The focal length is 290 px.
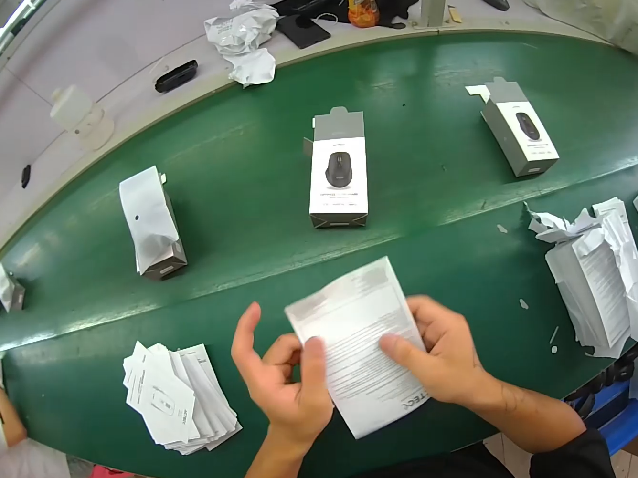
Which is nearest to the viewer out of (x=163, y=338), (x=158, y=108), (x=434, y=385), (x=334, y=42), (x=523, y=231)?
(x=434, y=385)

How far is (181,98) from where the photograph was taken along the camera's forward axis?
0.534m

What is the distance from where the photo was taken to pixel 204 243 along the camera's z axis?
44.6cm

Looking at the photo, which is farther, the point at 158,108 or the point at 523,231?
the point at 158,108

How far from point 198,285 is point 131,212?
5.95 inches

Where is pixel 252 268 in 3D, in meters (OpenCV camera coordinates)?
(-0.093, 0.041, 0.403)

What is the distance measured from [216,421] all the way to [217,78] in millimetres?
618

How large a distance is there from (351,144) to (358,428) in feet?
1.098

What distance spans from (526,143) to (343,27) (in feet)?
1.436

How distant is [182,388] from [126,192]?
29.6cm

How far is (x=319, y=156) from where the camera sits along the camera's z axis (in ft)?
1.244

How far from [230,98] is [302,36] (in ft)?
0.678

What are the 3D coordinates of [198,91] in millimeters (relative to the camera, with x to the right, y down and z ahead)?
(-254, -314, 527)

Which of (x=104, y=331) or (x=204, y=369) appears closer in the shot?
(x=204, y=369)

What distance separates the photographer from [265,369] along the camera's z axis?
0.219 meters

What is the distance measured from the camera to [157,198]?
0.377m

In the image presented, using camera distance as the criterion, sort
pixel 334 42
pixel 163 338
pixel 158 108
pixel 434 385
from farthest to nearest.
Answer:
pixel 158 108 → pixel 334 42 → pixel 163 338 → pixel 434 385

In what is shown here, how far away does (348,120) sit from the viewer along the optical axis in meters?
0.384

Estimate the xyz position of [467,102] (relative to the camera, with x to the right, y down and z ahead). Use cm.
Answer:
(25.2, -23.7, 41.8)

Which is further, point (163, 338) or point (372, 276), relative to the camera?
point (163, 338)

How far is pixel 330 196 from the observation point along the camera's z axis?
0.357m

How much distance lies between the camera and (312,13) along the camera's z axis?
0.533 m

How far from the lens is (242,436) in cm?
33.4
